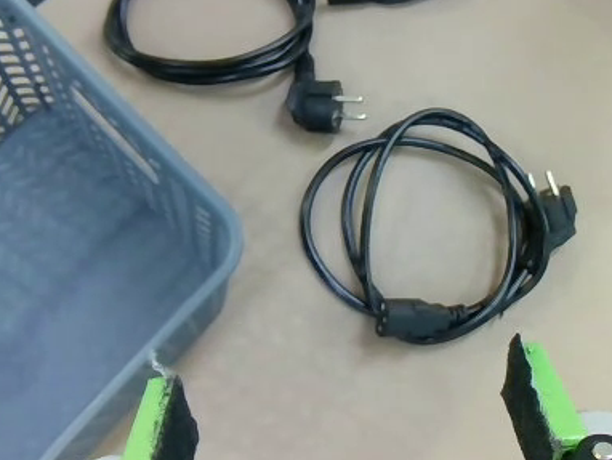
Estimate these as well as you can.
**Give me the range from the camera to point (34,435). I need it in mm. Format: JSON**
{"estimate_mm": 332}

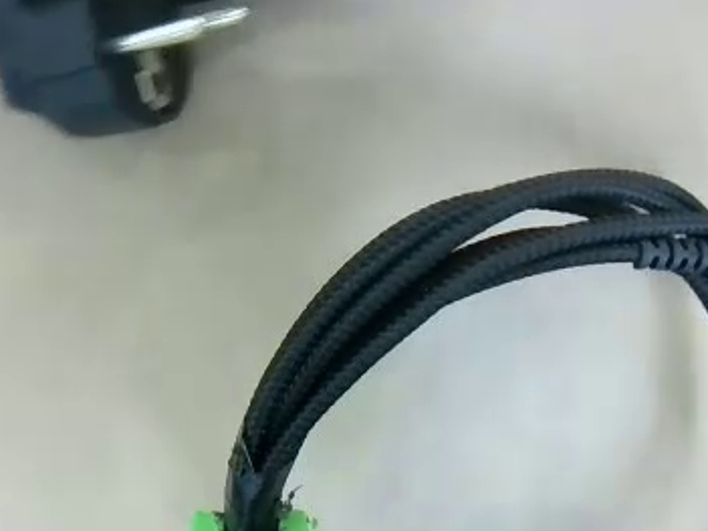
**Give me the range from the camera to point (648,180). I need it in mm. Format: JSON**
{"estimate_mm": 139}

